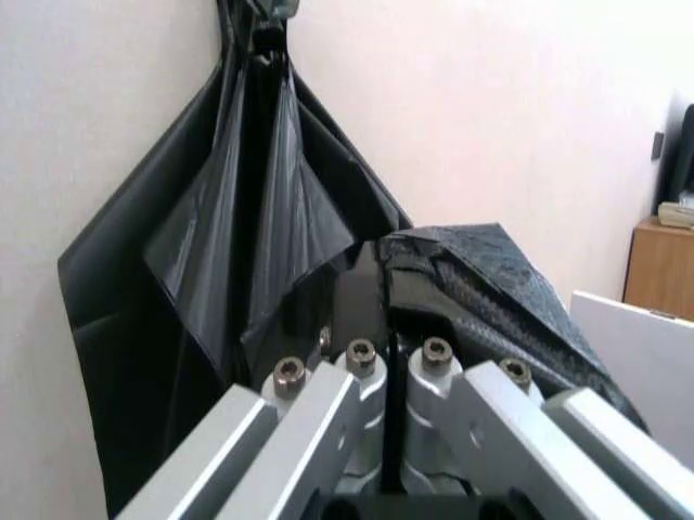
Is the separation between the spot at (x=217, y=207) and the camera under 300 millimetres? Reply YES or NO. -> YES
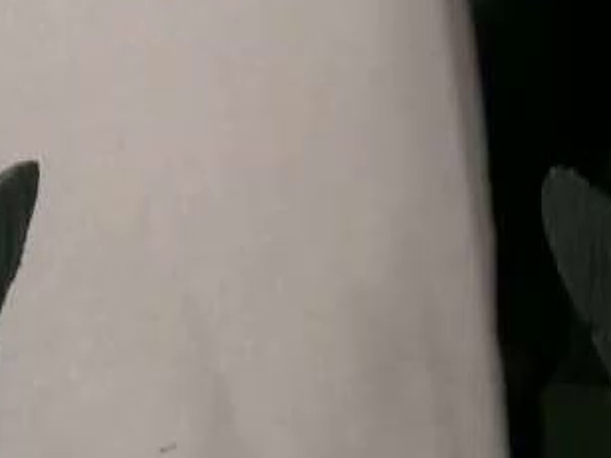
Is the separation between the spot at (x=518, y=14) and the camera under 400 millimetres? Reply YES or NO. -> YES
